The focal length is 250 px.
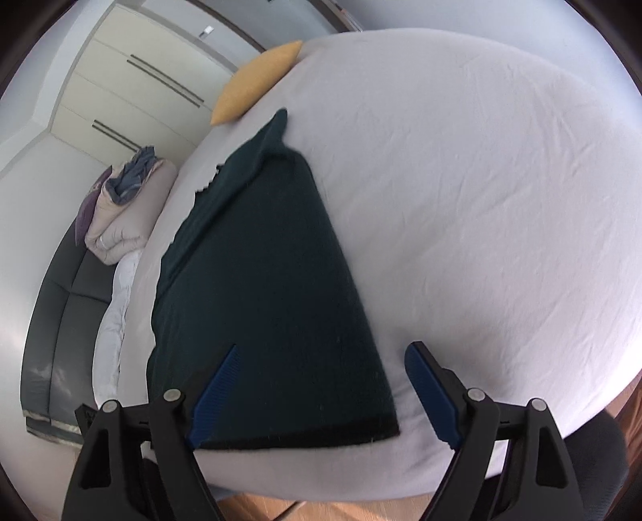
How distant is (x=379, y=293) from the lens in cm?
14.9

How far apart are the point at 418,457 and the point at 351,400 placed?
54 millimetres

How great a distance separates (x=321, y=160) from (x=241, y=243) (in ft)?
0.43

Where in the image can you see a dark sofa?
(60, 321)

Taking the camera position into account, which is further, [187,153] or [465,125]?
[187,153]

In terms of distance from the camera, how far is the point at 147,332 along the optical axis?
0.50 meters

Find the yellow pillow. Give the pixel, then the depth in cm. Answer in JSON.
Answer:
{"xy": [257, 80], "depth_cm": 60.5}

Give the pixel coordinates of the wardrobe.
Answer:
(133,80)

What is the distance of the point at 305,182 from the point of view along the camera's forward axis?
238mm

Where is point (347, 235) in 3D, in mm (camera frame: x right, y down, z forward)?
(20, -31, 185)

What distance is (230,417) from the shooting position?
194mm

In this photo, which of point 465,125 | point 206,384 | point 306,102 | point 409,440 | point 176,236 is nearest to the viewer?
point 206,384

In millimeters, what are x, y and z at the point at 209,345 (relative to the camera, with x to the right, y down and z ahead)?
(-125, 78, 248)

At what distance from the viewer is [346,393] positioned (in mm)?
137

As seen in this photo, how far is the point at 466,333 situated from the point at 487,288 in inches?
1.00

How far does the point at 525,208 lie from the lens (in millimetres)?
99

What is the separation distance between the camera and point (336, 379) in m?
0.14

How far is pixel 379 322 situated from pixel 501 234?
8.8 centimetres

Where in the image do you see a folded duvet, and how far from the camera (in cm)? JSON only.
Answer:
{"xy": [129, 209], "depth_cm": 101.6}

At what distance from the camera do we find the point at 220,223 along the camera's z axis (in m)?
0.35

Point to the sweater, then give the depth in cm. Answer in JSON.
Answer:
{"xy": [261, 281], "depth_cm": 22.6}

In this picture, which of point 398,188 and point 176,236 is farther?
point 176,236
